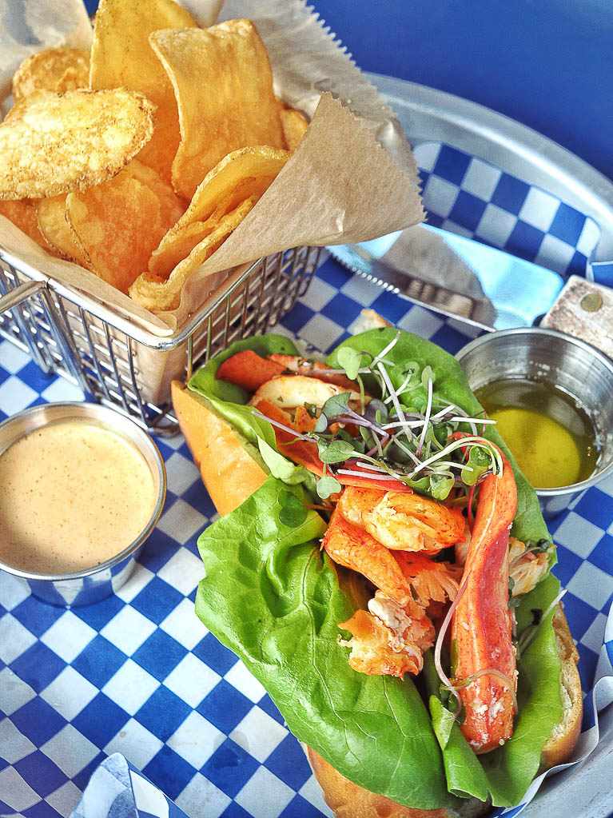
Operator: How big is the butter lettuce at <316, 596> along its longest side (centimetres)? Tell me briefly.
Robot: It's 17.2 centimetres long.
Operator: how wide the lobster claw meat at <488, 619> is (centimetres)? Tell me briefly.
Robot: Looks like 1.9 centimetres.
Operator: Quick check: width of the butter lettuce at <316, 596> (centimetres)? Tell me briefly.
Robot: Around 11.1 centimetres, I'd say.
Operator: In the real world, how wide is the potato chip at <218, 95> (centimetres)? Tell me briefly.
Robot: Probably around 3.7 centimetres.
